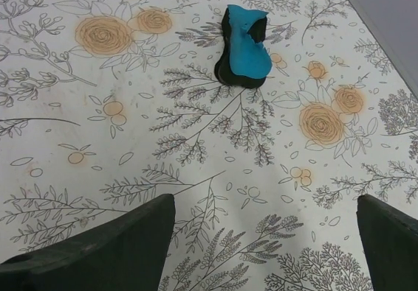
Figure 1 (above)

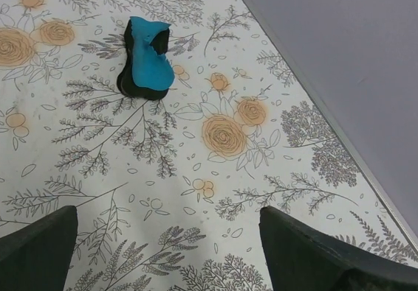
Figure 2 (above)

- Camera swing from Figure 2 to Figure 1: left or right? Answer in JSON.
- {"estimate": "left"}
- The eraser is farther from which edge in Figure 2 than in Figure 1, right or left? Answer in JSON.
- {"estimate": "right"}
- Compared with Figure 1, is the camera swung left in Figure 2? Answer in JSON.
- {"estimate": "no"}
